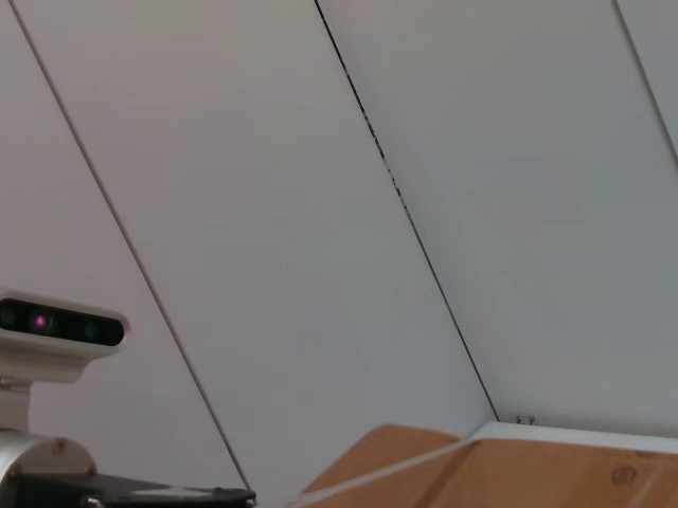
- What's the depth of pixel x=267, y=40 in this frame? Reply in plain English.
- Estimated at 90.5 centimeters.
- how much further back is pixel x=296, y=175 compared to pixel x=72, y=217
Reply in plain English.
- About 13.9 centimeters.
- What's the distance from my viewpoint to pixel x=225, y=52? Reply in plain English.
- Its depth is about 87.6 centimeters.
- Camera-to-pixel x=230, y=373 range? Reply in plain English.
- The camera is 85.0 centimeters from pixel x=230, y=373.
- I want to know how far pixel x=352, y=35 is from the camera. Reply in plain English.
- That's 94.8 centimeters.
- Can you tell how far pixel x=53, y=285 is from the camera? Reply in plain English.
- Around 75.8 centimeters.
